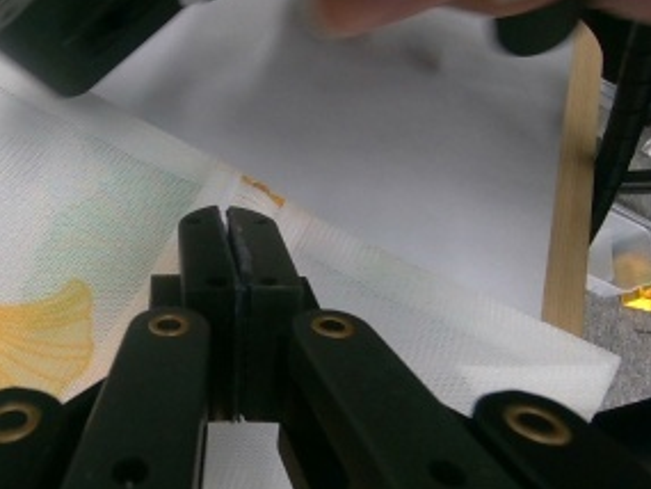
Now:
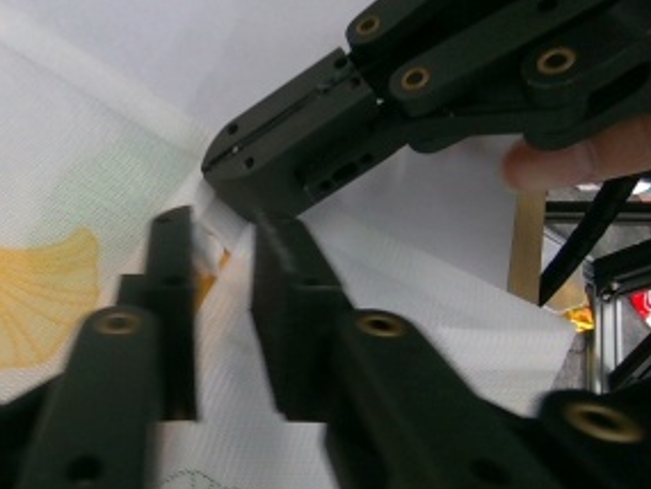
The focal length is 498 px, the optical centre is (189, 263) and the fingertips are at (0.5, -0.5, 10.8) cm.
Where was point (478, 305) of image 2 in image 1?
[509, 336]
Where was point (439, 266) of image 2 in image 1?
[462, 291]
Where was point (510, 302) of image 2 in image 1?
[546, 333]
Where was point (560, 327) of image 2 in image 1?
[601, 359]
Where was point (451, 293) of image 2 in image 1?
[479, 323]
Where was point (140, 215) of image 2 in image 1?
[135, 260]
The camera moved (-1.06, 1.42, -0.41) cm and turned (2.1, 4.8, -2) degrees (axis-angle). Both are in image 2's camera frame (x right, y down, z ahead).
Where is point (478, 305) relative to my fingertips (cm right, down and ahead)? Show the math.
In image 1: (509, 336)
Lens distortion: small
Without the rotation = (509, 336) rotated by (-2.1, -4.8, 2) degrees = (452, 361)
Parallax in y = 361 - 305 = 56 px
Pixels from centre = 361 - 263 = 98 px
Depth = (focal length * move down - pixels from centre * move ahead) / parallax = (498 * 1.42 - 98 * (-0.41)) / 56 = (707.16 - (-40.18)) / 56 = 747.34 / 56 = 13.3 cm
Right of the camera = (x - centre x) * depth / focal length = (478 - 189) * 13.3 / 498 = 7.7 cm
Down from the camera = (y - centre y) * depth / focal length = (305 - 263) * 13.3 / 498 = 1.1 cm
From the fingertips = (right, down, depth) - fingertips = (7.7, 1.1, 13.3) - (0.5, -0.5, 10.8) = (7.2, 1.6, 2.5) cm
Between the fingers? no
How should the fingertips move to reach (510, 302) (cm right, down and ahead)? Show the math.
In image 1: (546, 333)
Lens distortion: small
Without the rotation = (546, 333) rotated by (-2.1, -4.8, 2) degrees = (485, 359)
Parallax in y = 359 - 302 = 57 px
Pixels from centre = 359 - 263 = 96 px
Depth = (focal length * move down - pixels from centre * move ahead) / parallax = (498 * 1.42 - 96 * (-0.41)) / 57 = (707.16 - (-39.36)) / 57 = 746.52 / 57 = 13.1 cm
Right of the camera = (x - centre x) * depth / focal length = (510 - 189) * 13.1 / 498 = 8.4 cm
Down from the camera = (y - centre y) * depth / focal length = (302 - 263) * 13.1 / 498 = 1.0 cm
From the fingertips = (right, down, depth) - fingertips = (8.4, 1.0, 13.1) - (0.5, -0.5, 10.8) = (7.9, 1.5, 2.3) cm
Between the fingers? no
